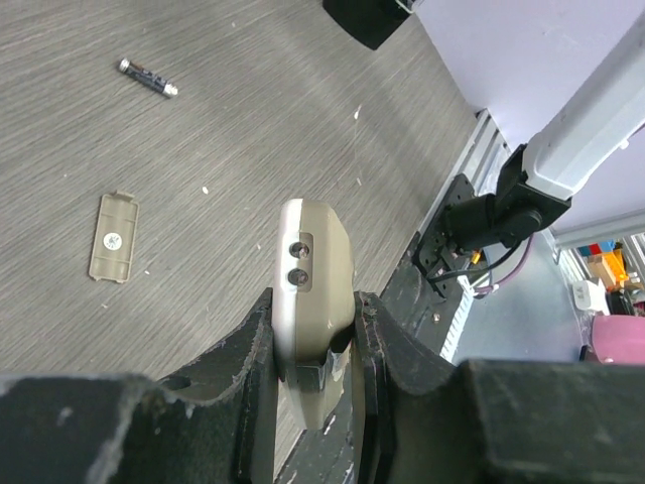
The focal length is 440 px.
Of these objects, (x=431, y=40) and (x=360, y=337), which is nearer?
(x=360, y=337)

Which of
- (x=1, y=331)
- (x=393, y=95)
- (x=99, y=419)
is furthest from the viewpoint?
(x=393, y=95)

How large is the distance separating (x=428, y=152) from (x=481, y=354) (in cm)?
27.4

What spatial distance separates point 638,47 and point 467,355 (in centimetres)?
35.6

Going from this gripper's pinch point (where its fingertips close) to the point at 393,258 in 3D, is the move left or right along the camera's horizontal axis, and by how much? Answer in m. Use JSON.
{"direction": "right", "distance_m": 0.079}

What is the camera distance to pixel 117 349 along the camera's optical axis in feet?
0.88

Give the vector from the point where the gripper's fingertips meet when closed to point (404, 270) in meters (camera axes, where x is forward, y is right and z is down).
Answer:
(0.336, 0.093, 0.013)

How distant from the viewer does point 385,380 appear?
7.5 centimetres

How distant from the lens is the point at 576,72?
661 mm

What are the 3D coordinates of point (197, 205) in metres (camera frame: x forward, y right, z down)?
(0.330, -0.095, -0.028)

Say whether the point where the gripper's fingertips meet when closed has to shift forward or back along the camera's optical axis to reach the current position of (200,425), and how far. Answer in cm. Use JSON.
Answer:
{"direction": "back", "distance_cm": 10.2}

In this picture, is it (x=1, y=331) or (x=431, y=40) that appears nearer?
(x=1, y=331)

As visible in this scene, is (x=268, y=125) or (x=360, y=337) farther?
(x=268, y=125)

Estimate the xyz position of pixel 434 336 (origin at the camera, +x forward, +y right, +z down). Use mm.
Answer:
(487, 127, 106)

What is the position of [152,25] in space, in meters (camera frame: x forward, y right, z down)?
(0.344, -0.134, -0.171)

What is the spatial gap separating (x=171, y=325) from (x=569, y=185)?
1.284ft

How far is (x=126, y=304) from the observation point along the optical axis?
0.28m

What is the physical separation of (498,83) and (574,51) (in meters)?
0.12

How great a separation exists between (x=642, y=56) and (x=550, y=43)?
1.238 feet

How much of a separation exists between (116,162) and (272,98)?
17.0cm

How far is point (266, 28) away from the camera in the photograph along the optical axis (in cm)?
43.1

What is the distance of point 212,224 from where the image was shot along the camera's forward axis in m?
0.34

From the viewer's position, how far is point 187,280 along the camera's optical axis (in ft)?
1.02

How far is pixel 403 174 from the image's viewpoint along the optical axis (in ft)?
1.76

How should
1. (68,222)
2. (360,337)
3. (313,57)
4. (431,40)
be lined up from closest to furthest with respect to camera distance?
(360,337) → (68,222) → (313,57) → (431,40)

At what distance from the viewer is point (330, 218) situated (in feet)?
0.39

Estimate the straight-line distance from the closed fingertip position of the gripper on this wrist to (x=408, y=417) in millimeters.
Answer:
98
